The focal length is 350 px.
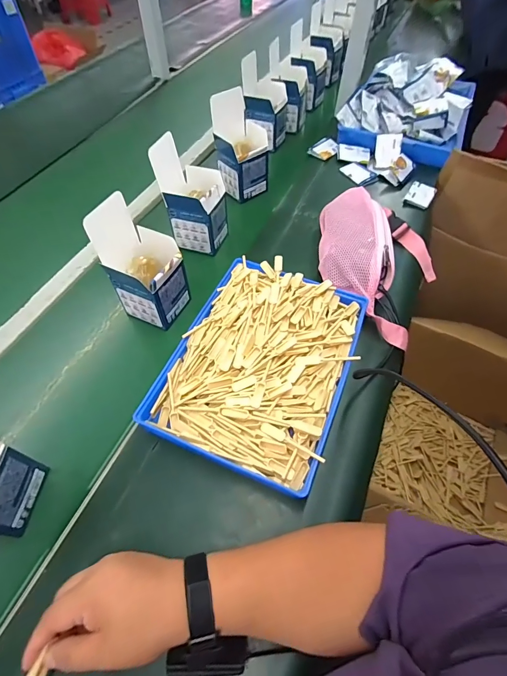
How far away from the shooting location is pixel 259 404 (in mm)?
458

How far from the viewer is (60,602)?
293mm

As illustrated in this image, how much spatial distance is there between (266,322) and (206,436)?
0.183 meters

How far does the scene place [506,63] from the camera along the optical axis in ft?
4.426

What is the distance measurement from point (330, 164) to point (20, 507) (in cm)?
88.4

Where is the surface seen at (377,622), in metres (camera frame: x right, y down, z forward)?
(0.104, 0.239, 0.292)

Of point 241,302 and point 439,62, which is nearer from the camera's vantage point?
point 241,302

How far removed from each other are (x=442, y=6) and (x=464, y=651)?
85.35 inches

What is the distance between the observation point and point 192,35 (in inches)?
55.53

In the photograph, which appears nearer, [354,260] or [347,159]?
[354,260]

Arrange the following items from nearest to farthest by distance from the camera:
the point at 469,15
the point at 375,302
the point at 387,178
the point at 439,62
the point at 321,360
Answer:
the point at 321,360
the point at 375,302
the point at 387,178
the point at 439,62
the point at 469,15

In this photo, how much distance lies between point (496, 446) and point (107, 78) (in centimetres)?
160.9

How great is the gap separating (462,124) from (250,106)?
52.1cm

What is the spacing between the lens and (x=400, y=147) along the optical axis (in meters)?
0.800

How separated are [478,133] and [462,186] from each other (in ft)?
5.505

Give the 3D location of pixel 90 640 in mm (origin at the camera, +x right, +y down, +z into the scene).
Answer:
(-135, 250, 287)

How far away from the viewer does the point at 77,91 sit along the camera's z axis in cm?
106.8

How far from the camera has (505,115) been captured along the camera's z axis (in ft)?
5.832

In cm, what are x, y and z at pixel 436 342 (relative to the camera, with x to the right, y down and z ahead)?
(51.3, 1.1, 97.9)

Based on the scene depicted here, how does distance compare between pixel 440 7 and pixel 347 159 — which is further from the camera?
pixel 440 7

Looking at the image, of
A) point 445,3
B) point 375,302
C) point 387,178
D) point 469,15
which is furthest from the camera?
point 445,3

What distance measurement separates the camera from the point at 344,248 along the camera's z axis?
0.595 meters

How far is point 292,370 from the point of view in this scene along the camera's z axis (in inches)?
19.41
